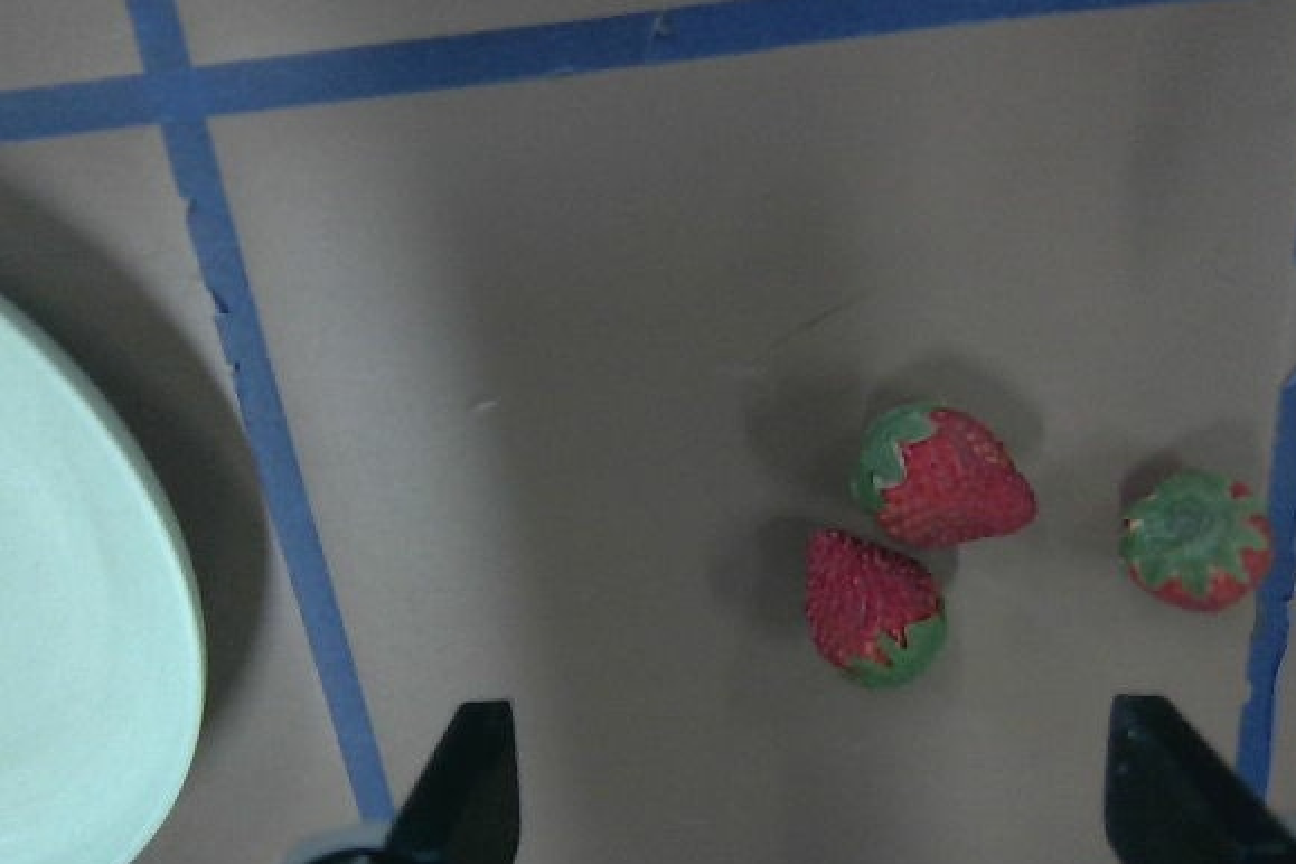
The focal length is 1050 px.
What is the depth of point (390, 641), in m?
0.262
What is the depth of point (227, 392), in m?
0.235
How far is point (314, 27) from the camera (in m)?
0.207
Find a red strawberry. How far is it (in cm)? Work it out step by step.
Pixel: (874, 600)
Edge pixels: (876, 545), (876, 686)
Apparent span = 686 − 545 = 141 px
Actual span ≈ 3.2 cm
Distance = focal length × actual span / apparent span = 1050 × 3.2 / 141 = 23.8 cm
